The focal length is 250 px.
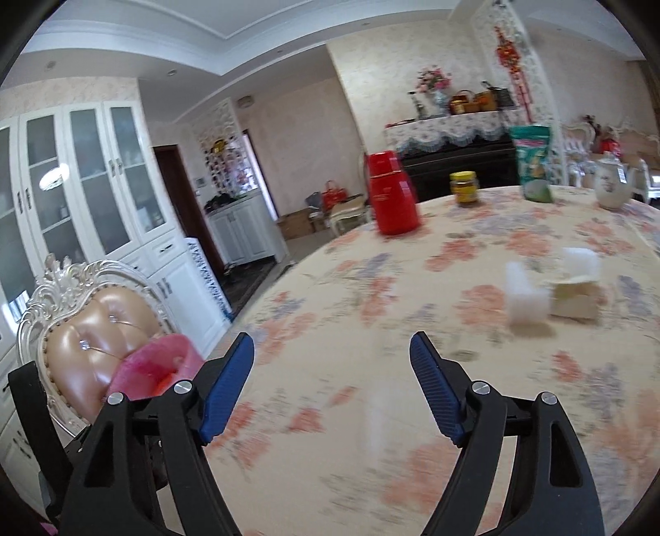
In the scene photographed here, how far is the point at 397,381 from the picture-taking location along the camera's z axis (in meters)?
0.264

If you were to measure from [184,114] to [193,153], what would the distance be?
0.630 metres

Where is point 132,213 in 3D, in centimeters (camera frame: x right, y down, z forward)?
(-136.1, -40.3, 130.5)

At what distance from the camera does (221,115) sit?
2.803 m

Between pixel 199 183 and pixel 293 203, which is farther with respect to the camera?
pixel 293 203

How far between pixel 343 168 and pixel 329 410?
13.229ft

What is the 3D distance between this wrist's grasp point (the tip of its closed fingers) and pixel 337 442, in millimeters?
159

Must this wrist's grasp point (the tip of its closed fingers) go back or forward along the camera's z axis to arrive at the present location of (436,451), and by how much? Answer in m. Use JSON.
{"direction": "forward", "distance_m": 0.042}

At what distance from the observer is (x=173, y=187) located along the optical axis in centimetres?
269.8

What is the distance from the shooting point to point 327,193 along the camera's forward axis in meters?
3.946

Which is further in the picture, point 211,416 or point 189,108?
point 189,108

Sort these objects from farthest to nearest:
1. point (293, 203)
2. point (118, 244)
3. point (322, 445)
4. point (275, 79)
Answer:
point (293, 203), point (275, 79), point (118, 244), point (322, 445)

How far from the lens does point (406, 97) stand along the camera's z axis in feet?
7.077

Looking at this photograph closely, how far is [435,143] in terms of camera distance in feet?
6.716

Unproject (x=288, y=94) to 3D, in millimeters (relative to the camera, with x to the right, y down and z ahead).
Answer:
(-728, -2934, 3407)

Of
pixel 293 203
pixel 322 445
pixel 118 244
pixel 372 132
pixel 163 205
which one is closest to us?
pixel 322 445

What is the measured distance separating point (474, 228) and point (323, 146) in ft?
12.275

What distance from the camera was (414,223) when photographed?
26.76 inches

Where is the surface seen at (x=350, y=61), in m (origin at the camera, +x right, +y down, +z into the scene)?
(0.202, -2.301, 2.063)

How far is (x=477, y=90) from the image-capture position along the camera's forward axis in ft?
6.178

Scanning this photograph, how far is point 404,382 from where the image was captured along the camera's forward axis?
10.25 inches

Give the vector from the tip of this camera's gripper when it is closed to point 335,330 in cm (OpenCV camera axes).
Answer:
(0.5, 5.4, 26.3)

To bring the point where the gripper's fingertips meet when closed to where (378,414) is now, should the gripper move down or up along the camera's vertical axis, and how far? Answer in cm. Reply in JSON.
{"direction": "down", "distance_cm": 11.1}

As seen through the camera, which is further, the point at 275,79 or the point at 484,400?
the point at 275,79

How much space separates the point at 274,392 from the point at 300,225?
399.3cm

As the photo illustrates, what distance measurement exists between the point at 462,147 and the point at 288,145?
2.851m

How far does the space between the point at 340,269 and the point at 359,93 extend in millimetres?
2538
